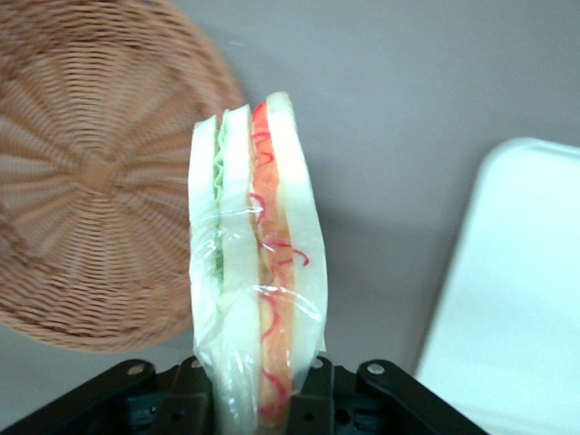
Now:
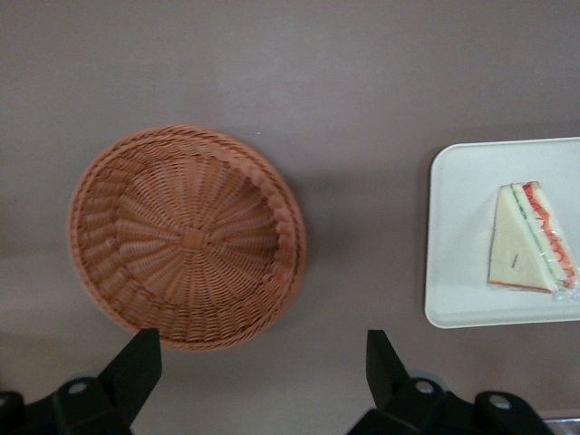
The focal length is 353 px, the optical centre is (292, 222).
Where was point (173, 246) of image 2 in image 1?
[67, 176]
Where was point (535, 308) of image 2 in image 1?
out of view
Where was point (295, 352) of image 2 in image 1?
hidden
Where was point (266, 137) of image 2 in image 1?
[247, 51]
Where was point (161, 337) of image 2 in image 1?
[5, 307]
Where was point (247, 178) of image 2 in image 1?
[199, 102]
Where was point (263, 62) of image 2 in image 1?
out of view
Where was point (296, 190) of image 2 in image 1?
hidden
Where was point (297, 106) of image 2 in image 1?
[305, 15]
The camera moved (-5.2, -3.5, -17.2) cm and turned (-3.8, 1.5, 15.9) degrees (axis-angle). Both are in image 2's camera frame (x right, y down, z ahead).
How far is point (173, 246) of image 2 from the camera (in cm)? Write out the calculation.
Same point in image 1: (67, 176)
Lens distortion: small
Corrected for the turn = (67, 176) rotated by (3.8, -1.5, -15.9) degrees = (45, 218)
Disparity in x = 45 - 173 = -128 px
Pixels from centre = 45 - 292 = -247 px
Depth = (focal length * move right - pixels from centre * move ahead) / disparity = (353 * (-5.2) - (-247) * (-17.2)) / (-128) = (-1835.6 - 4248.4) / (-128) = -6084 / (-128) = 47.5 cm
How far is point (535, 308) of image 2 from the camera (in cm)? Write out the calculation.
Same point in image 1: out of view, so can't triangulate
Depth ~ 51.5 cm
